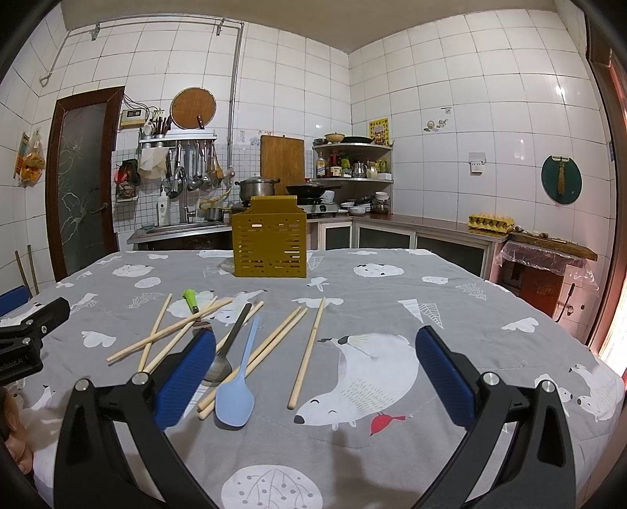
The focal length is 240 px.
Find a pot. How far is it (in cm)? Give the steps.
Location: (255, 186)
Opposite edges: (239, 193), (280, 181)
Size in the image = sqrt((280 - 239)**2 + (193 - 181)**2) = 43 px
Actual size ~ 28.7 cm
Depth = focal length * actual size / size in the image = 240 * 28.7 / 43 = 160.2 cm
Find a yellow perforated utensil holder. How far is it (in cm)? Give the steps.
Location: (270, 232)
Opposite edges: (232, 236), (305, 236)
Size in the image = 305 - 232 = 73 px
Actual size ~ 14.9 cm
Depth = focal length * actual size / size in the image = 240 * 14.9 / 73 = 49.0 cm
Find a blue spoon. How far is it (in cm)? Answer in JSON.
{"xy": [234, 398], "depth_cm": 17.1}
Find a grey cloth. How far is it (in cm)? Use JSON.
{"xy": [368, 435], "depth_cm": 14.0}
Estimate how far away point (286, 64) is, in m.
1.75
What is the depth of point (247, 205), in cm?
156.6
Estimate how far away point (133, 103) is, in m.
1.10
